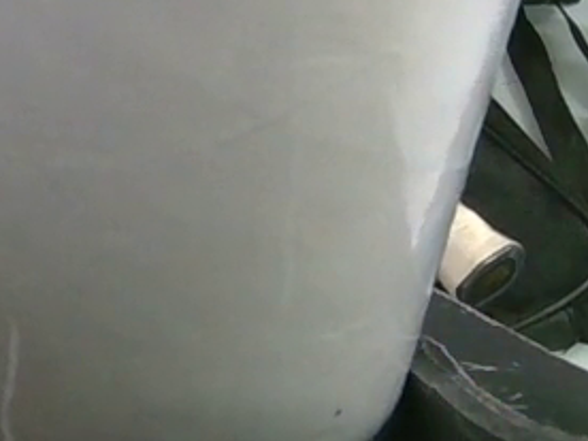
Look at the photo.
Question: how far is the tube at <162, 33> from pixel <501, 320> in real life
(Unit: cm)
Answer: I'd say 31.4 centimeters.

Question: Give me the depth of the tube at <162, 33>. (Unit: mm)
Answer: Its depth is about 54 millimeters.

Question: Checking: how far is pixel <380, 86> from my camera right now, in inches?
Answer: Close to 2.4 inches.

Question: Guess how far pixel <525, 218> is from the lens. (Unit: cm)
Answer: The camera is 39.4 centimeters from pixel <525, 218>.

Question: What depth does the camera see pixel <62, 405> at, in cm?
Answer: About 7.3 centimeters.

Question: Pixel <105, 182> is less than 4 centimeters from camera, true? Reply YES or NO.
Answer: NO

